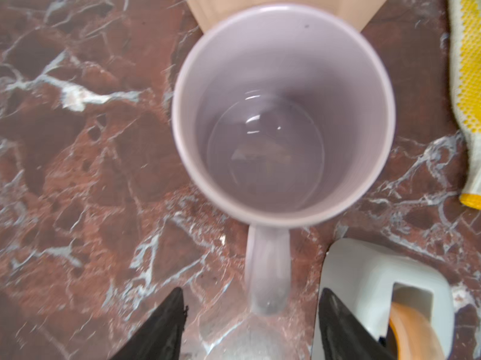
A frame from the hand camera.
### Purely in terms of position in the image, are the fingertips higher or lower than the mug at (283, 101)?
lower

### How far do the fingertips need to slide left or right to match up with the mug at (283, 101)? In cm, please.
2.7 right

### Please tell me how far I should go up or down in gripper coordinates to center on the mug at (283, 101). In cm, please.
6.8 up

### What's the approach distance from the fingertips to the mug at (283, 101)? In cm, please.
11.9

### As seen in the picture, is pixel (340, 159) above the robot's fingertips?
yes

